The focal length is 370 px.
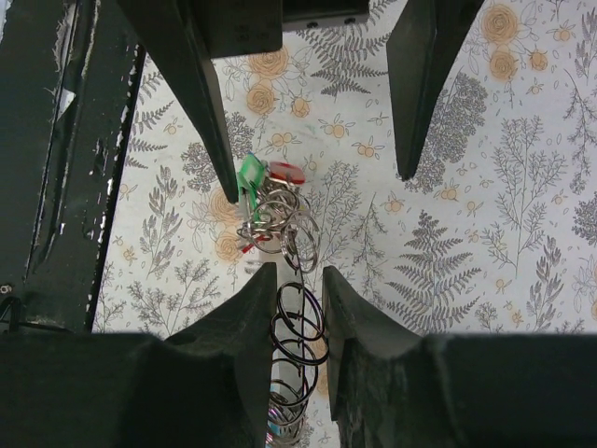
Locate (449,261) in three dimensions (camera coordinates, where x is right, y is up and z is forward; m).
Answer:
(0.153, -0.035, 0.377)

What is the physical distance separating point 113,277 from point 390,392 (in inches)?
14.21

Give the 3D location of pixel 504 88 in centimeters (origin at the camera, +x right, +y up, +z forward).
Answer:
(20.8, 14.4, 37.2)

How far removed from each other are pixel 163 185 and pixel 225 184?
19.8 centimetres

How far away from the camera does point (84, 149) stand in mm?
345

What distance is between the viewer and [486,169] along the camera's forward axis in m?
0.38

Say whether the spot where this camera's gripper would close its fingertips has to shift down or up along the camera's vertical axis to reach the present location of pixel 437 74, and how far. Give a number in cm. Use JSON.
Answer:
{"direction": "up", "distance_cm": 8.5}

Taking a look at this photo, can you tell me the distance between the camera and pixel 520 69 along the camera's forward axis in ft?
1.22

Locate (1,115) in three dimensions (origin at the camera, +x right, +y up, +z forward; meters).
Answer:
(-0.279, 0.105, 0.335)

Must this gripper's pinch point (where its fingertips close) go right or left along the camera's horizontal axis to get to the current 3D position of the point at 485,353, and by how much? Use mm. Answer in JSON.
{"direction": "right", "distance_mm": 18}

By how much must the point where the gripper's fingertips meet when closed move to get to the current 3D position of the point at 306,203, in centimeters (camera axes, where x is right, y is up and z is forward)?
(0.5, 4.3, 21.3)

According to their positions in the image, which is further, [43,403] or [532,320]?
[532,320]

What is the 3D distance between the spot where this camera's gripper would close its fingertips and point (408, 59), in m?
0.11

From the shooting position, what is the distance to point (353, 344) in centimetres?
7.4

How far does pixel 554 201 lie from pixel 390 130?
0.631 feet

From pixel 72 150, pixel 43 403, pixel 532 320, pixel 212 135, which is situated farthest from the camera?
pixel 532 320

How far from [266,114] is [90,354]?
13.60 inches

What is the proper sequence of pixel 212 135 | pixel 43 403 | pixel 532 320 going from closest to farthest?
pixel 43 403
pixel 212 135
pixel 532 320

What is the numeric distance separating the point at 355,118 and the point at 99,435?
0.36 m

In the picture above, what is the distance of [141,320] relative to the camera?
1.173ft

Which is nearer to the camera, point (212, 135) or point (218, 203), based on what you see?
point (212, 135)

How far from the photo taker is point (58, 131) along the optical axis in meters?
0.34

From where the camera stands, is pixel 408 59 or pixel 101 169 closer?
pixel 408 59

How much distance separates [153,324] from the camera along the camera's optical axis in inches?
14.12

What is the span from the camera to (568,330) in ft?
1.28

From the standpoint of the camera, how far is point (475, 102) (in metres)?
0.37

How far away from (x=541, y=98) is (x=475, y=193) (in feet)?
0.40
